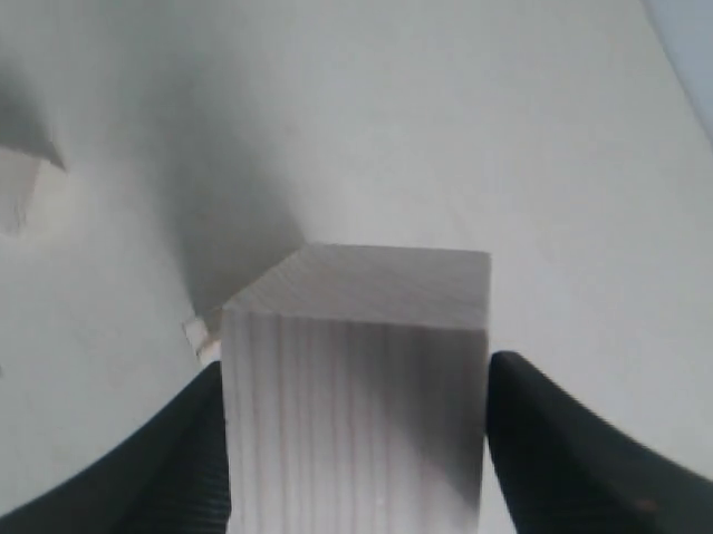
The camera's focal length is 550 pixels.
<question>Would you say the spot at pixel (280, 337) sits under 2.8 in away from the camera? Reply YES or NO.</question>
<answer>NO</answer>
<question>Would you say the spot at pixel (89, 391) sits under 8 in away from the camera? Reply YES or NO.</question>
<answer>NO</answer>
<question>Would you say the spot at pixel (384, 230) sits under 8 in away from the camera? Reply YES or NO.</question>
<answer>NO</answer>
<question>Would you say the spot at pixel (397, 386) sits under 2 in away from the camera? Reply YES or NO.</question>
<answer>NO</answer>
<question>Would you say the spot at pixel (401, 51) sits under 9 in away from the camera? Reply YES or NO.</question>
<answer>NO</answer>
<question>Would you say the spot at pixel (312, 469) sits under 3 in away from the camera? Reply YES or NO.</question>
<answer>NO</answer>
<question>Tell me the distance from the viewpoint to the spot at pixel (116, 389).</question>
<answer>12.6 in</answer>
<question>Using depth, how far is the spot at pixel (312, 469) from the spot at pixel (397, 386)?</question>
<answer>1.0 in</answer>
